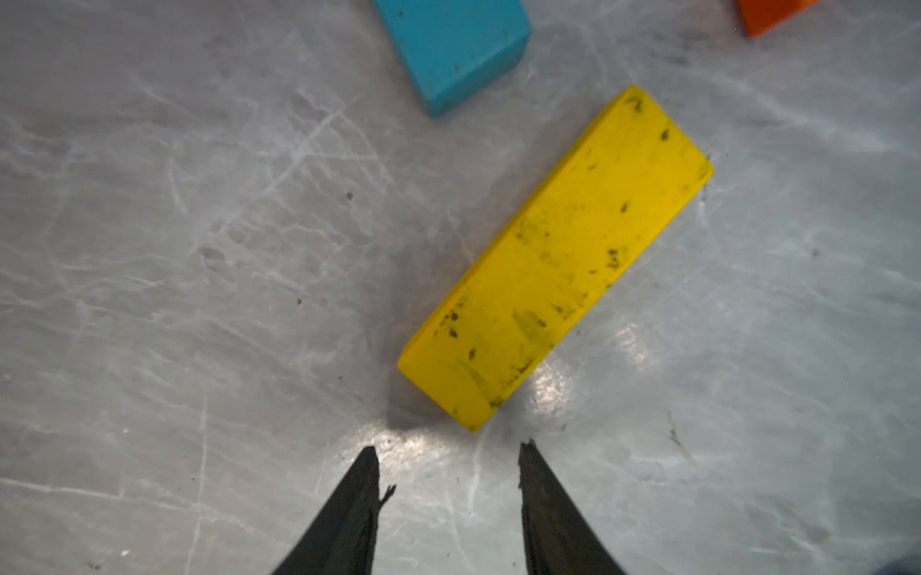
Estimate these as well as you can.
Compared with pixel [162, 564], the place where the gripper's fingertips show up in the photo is higher.
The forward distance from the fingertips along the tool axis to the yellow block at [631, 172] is 2.3 centimetres.
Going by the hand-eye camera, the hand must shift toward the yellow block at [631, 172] up.
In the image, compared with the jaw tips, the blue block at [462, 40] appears higher.
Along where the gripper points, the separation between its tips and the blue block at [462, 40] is 2.9 centimetres.
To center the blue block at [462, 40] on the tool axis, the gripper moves 0.2 centimetres to the right and 10.1 centimetres up.
